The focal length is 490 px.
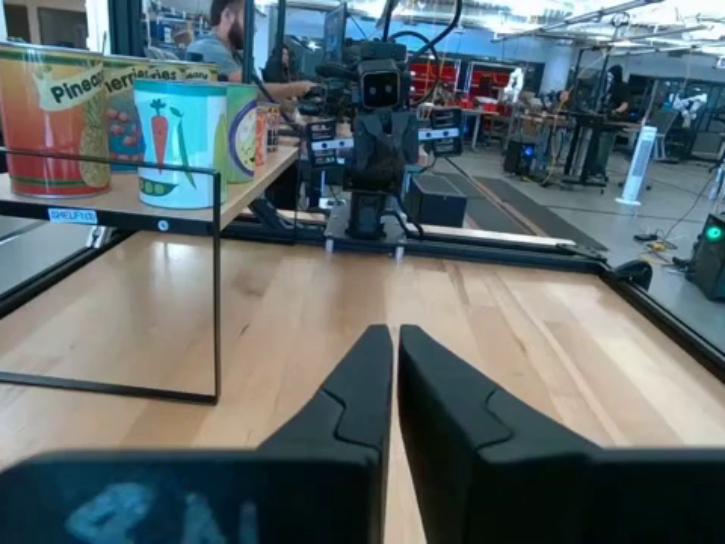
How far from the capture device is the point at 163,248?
2.267 ft

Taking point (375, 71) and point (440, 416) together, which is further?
point (375, 71)

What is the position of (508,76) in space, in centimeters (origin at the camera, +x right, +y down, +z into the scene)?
(135.1, -181.9, 453.9)

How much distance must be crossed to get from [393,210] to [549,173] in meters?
4.516

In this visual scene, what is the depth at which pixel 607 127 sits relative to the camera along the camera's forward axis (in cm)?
462.1

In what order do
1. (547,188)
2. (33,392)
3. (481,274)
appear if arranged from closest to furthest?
(33,392)
(481,274)
(547,188)

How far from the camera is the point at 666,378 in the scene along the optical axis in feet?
1.598

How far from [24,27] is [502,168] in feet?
14.308

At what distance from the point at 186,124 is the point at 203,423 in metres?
0.213

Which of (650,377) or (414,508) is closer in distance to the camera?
(414,508)

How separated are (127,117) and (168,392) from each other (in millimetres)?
240

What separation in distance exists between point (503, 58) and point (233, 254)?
4530 millimetres

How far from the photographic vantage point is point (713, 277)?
315.6 cm

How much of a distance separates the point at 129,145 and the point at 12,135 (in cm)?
11.3

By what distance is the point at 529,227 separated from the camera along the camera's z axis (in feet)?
11.856

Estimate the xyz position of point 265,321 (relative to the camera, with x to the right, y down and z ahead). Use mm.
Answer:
(-104, 52, 516)

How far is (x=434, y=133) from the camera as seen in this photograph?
58.7 cm

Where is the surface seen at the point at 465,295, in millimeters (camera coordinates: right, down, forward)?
(134, 30, 641)

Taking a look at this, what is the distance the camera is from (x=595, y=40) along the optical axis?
13.972 feet

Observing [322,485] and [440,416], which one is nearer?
[322,485]

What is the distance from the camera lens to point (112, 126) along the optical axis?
412 mm

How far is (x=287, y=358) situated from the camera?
45.1cm

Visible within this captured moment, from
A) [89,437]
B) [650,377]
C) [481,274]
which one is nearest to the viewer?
[89,437]
